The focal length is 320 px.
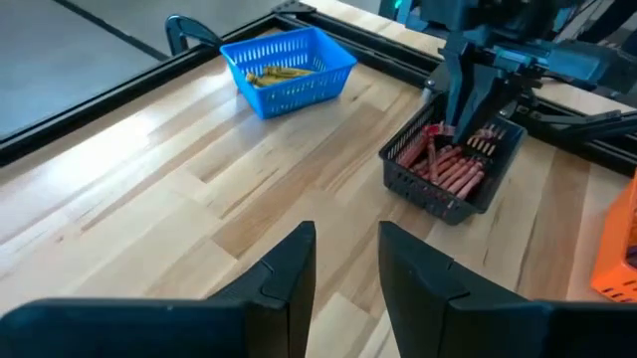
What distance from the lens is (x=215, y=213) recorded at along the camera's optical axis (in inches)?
12.93

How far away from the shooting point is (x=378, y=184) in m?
0.37

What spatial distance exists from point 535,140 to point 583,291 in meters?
0.22

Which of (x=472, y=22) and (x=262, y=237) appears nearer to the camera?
(x=472, y=22)

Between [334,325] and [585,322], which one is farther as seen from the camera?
[334,325]

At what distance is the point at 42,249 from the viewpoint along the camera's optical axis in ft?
0.95

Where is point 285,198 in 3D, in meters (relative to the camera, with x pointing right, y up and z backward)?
(-0.038, -0.018, -0.347)

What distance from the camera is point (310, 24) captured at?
58.4 cm

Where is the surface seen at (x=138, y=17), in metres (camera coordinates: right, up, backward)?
(-1.349, 1.219, -2.365)

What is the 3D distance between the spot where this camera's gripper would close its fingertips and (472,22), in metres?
0.20

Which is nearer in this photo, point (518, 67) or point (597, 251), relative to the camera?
point (518, 67)

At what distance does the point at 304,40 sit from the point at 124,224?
349 millimetres

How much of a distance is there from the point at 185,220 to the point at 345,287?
0.17 meters

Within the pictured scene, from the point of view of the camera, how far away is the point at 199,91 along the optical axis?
45.3 cm

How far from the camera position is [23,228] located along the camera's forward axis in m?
0.30

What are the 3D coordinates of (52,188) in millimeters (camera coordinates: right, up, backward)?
(-279, -7, -332)

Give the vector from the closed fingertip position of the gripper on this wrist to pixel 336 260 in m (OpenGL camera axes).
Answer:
(0.005, -0.055, -0.196)

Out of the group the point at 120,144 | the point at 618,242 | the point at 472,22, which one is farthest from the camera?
the point at 120,144

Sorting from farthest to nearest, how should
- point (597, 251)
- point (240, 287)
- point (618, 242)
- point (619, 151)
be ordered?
point (619, 151), point (597, 251), point (618, 242), point (240, 287)

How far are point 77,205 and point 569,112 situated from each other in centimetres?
62.6

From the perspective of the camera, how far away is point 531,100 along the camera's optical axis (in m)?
0.46

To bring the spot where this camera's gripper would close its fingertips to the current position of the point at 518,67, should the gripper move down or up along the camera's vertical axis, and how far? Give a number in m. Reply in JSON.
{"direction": "up", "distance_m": 0.103}

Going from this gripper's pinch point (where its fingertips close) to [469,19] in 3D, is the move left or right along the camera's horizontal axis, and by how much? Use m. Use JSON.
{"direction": "right", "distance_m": 0.091}

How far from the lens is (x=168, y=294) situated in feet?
0.90

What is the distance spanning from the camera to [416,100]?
47.9 centimetres

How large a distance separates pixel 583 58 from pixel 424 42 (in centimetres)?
44.4

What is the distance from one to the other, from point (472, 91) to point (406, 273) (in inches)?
9.58
